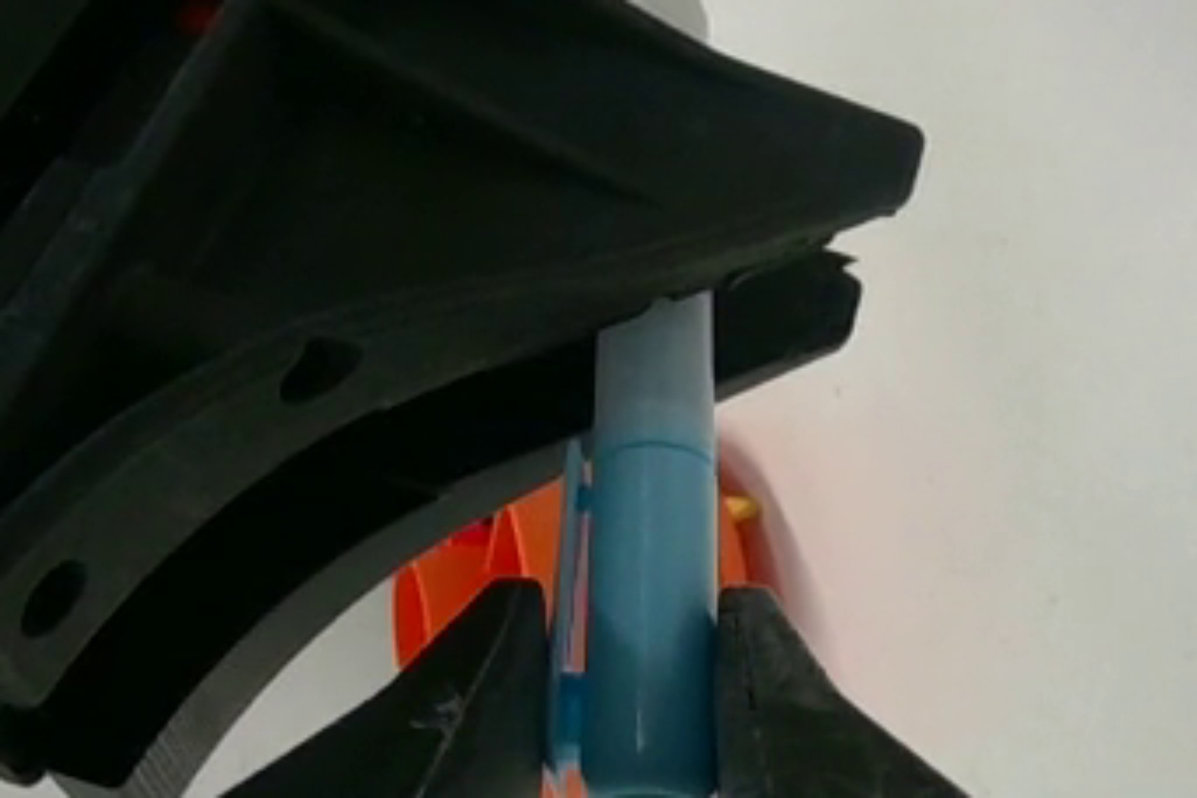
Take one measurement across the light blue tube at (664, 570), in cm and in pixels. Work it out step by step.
Physical size ≈ 1.4 cm
Opposite edges: (589, 569), (718, 571)
Size in the image = √((718 − 589)² + (571 − 569)²) = 129 px
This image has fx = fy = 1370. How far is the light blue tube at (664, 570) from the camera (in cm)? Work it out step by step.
Distance from the camera = focal length × physical size ÷ size in the image = 1370 × 1.4 ÷ 129 = 14.9 cm
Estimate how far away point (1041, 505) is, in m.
0.343
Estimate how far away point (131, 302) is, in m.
0.133
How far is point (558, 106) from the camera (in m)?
0.161
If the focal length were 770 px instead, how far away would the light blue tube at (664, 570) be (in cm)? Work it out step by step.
Distance from the camera = focal length × physical size ÷ size in the image = 770 × 1.4 ÷ 129 = 8.4 cm
